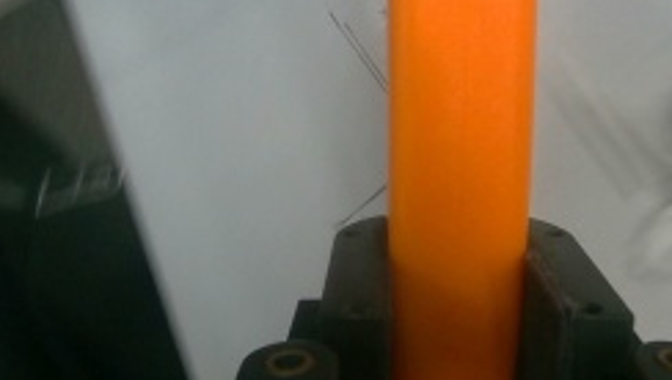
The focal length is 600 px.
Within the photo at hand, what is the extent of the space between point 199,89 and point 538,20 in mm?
128

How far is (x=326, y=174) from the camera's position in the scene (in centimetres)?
21.5

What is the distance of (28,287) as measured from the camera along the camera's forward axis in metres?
0.240

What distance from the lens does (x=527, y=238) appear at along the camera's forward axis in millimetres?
92

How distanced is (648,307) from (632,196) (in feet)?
0.115

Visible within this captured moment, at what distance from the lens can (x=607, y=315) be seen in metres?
0.071

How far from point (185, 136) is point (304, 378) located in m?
0.179

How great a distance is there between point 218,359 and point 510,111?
15.6cm

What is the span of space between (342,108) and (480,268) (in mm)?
140

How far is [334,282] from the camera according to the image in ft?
0.279

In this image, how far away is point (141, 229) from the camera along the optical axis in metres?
0.231

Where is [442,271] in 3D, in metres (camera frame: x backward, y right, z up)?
(-0.088, 0.016, -0.012)

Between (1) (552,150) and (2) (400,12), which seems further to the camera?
(1) (552,150)

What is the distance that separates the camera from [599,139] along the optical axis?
190mm

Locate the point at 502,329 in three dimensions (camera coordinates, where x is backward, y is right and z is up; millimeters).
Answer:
(-89, 26, -21)

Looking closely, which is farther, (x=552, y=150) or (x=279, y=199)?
(x=279, y=199)

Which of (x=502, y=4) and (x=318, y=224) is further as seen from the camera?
(x=318, y=224)

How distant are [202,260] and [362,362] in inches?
6.02

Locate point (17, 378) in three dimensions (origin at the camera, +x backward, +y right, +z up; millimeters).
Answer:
(-233, -119, -72)

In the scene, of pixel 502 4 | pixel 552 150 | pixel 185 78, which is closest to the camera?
pixel 502 4

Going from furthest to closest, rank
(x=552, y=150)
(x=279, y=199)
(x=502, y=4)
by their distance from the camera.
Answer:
1. (x=279, y=199)
2. (x=552, y=150)
3. (x=502, y=4)

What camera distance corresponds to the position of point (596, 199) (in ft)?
0.610

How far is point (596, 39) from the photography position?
0.654 feet
